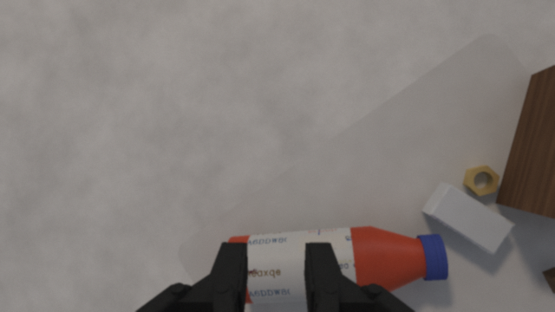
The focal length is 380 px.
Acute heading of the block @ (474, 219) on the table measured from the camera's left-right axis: 33 degrees
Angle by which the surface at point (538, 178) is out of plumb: 0 degrees
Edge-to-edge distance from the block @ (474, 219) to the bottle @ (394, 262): 0.7 centimeters
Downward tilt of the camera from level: 81 degrees
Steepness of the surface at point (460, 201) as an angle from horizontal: 0 degrees
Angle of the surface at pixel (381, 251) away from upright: 55 degrees
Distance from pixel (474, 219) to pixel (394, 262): 6.3 centimeters
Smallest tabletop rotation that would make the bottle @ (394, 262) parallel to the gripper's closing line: 6 degrees
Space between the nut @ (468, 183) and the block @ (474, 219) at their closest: 0.5 centimeters
